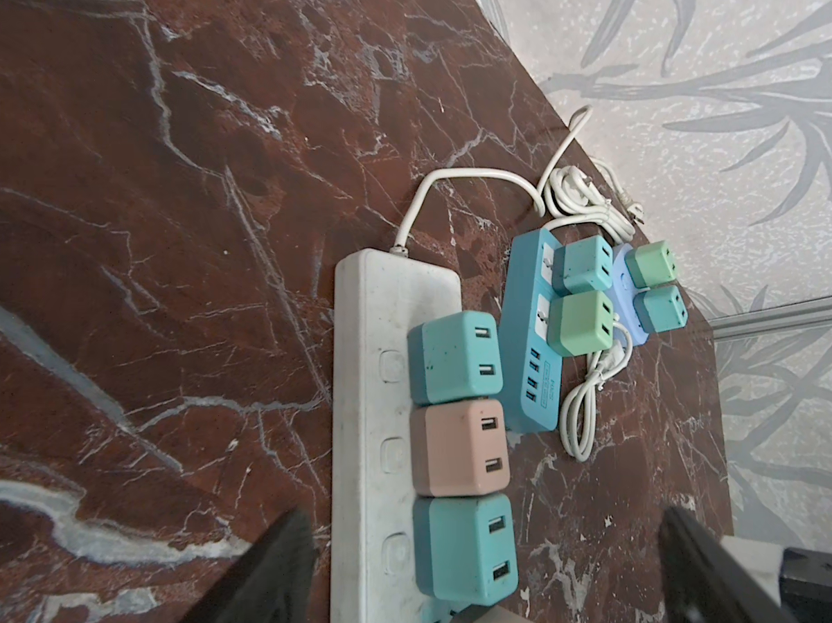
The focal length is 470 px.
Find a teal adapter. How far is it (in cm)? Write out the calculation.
Location: (463, 526)
Edges: (415, 554), (514, 548)
Size in pixels = sqrt((514 - 415)**2 + (554 - 548)**2) = 99 px
Physical size ~ 5.0 cm
Depth = focal length * physical size / size in pixels = 470 * 5.0 / 99 = 23.7 cm
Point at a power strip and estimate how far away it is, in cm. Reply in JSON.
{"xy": [393, 293], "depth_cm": 26.4}
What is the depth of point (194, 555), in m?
0.190
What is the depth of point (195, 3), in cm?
24.6
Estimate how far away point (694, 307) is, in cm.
82.7
